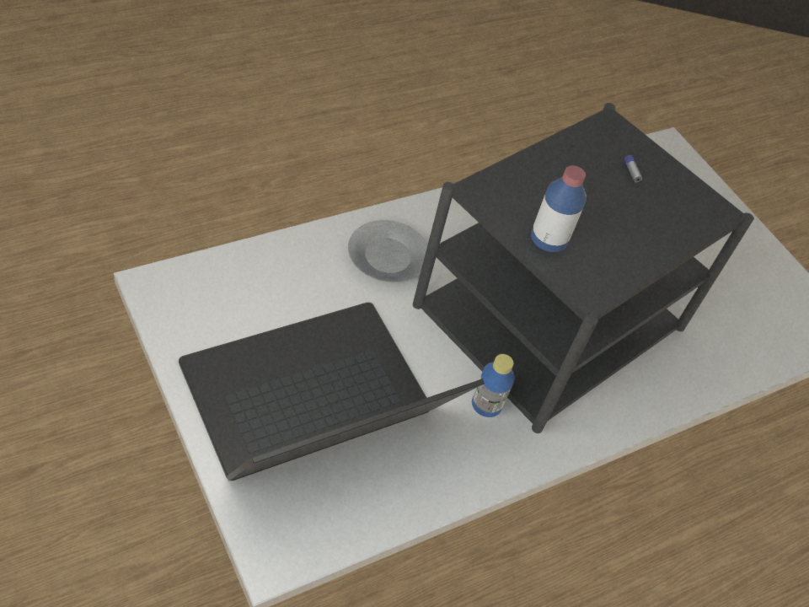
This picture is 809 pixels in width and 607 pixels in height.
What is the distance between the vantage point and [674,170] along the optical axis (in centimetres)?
160.1

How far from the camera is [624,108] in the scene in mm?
3682

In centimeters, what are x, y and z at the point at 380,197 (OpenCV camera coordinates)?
(-8.0, -35.0, 317.7)

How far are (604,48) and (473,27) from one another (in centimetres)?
54.7

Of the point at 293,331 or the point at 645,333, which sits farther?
the point at 645,333

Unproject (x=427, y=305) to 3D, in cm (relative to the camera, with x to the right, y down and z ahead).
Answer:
(4.1, 0.4, 170.7)

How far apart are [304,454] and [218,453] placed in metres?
0.132

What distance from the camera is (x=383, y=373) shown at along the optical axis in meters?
1.603

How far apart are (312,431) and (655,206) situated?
25.74 inches

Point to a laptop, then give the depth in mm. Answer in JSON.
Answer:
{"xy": [304, 389], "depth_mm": 1560}

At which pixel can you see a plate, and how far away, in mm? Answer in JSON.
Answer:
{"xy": [388, 250], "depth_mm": 1790}

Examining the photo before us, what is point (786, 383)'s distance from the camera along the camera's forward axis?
1756mm

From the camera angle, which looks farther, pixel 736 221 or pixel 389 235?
pixel 389 235

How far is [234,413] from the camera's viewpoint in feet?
4.964

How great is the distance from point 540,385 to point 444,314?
0.212m

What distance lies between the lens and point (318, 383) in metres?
1.573

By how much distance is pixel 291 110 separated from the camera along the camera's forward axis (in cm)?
337.8

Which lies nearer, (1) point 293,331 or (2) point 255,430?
(2) point 255,430

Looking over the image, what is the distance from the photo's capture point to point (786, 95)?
153.59 inches
